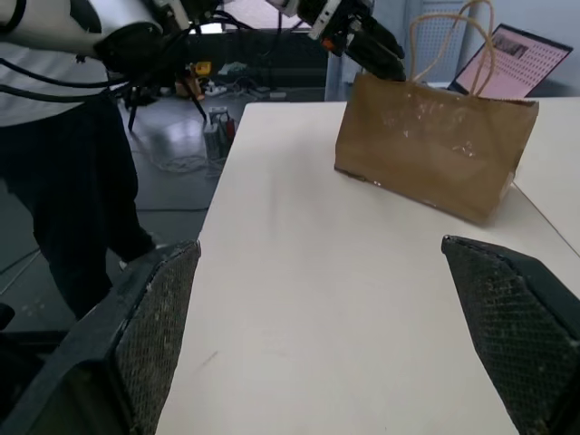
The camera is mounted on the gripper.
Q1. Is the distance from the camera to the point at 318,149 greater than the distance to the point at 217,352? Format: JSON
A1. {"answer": true}

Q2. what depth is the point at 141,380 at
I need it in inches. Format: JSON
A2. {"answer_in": 2.5}

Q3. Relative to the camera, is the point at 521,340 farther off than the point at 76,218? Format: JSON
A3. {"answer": false}

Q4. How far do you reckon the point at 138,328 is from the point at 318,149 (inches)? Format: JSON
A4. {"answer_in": 18.9}

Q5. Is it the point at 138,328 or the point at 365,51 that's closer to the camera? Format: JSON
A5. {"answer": "point at 138,328"}

